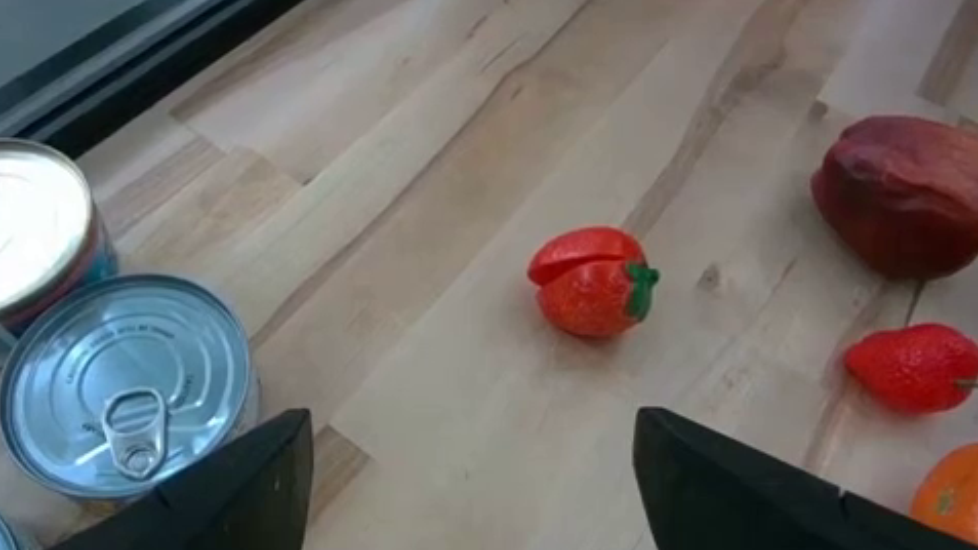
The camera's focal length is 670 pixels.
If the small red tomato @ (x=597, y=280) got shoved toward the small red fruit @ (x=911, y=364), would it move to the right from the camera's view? yes
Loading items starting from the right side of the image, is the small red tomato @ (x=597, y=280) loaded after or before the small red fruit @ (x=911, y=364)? after
